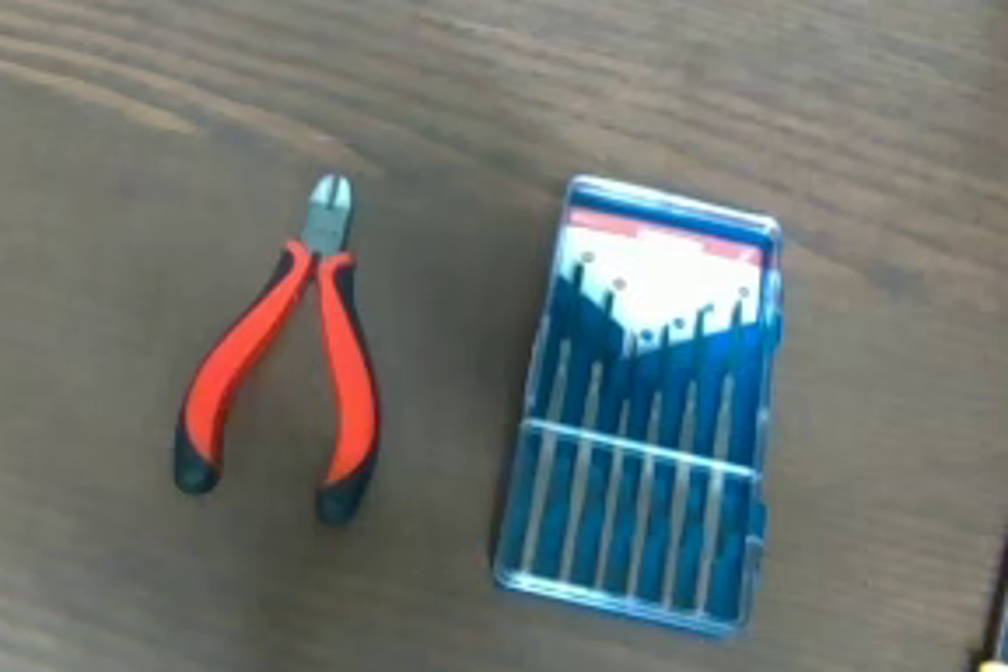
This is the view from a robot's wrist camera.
The breadth of the blue-and-white bit case @ (649, 411) is about 0.073 m.
The distance from the camera to the blue-and-white bit case @ (649, 411) comes out to 0.334 m.
